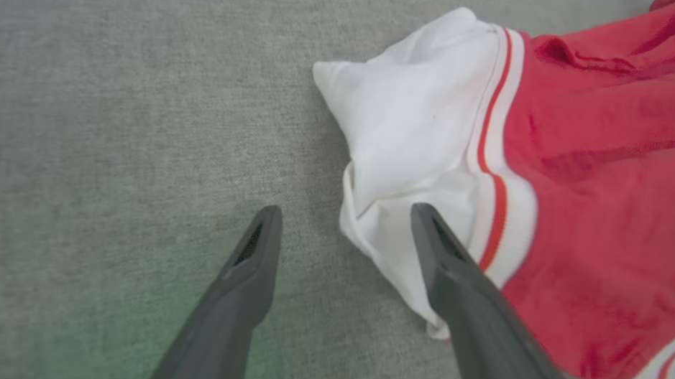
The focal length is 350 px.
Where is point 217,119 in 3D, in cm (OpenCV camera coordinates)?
(-4.6, -2.7, 13.4)

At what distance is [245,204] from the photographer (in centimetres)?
12.5

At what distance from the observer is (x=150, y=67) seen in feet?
0.44

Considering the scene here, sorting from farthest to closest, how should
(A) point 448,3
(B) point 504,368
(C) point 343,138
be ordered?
(A) point 448,3 → (C) point 343,138 → (B) point 504,368

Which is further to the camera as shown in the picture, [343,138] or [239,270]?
[343,138]

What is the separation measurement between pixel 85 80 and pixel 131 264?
71mm

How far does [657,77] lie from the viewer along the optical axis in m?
0.21

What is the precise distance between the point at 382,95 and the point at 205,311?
8.5 centimetres

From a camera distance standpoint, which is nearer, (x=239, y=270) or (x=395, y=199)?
(x=239, y=270)

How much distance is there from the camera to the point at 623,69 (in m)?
0.20

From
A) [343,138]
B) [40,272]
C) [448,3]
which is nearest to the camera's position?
[40,272]

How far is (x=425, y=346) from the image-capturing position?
0.412 feet

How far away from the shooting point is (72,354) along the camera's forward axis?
100 millimetres

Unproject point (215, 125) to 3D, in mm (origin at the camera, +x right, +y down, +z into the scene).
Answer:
(-46, -24, 133)

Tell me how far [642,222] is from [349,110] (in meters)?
0.14

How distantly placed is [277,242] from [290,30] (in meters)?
0.11

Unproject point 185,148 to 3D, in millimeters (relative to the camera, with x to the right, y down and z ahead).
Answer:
(-54, -15, 127)

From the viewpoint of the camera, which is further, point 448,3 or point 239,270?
point 448,3

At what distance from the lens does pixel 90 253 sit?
0.358ft

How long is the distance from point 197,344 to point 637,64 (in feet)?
0.90

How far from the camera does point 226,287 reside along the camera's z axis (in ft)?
0.26

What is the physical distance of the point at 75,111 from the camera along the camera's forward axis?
0.12 meters

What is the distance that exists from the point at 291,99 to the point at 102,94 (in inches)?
2.70
